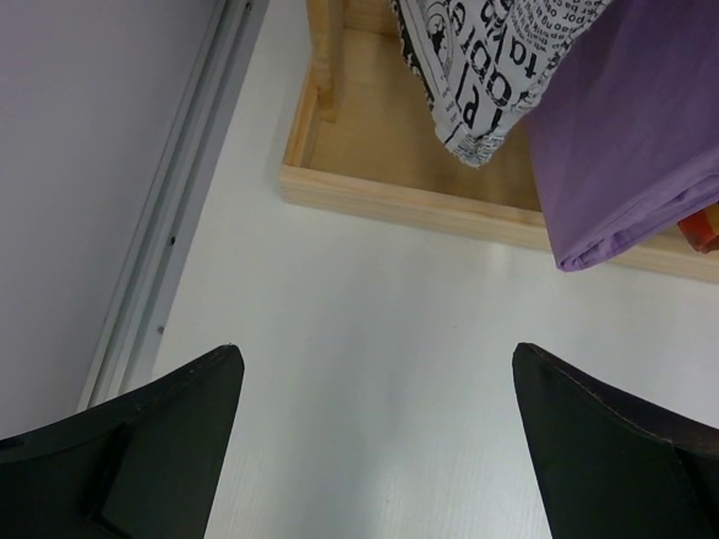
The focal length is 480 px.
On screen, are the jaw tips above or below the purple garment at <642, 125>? below
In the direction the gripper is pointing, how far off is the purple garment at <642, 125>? 15.5 centimetres
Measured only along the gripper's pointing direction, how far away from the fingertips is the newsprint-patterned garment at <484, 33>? 20.5 centimetres
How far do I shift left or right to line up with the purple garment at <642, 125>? 14.4 centimetres to the right
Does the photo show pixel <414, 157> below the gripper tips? no
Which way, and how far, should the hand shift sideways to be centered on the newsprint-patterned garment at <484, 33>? 6.0 centimetres to the right
